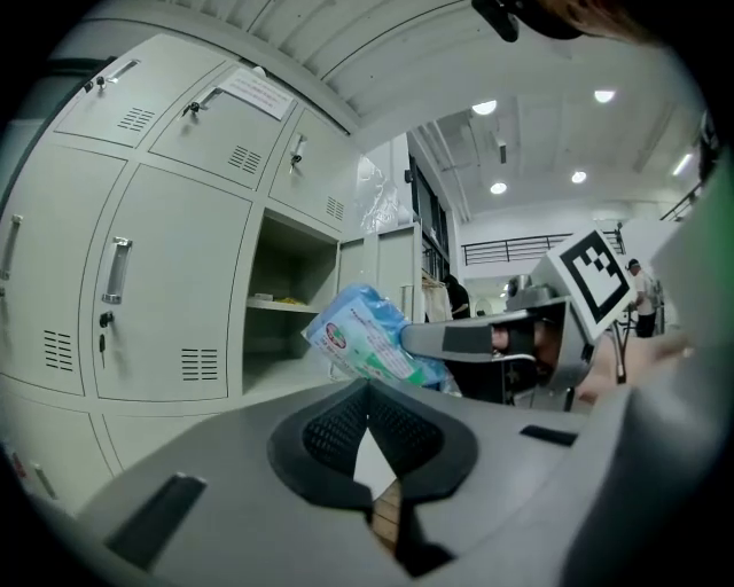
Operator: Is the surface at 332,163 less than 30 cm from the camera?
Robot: No
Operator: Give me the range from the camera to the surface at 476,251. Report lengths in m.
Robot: 5.488 m
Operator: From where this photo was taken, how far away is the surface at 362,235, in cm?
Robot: 47.9 cm
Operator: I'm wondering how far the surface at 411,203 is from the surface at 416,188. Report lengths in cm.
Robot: 148.1 cm
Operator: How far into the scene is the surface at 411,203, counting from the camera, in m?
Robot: 2.233 m
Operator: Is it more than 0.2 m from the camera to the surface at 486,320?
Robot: No
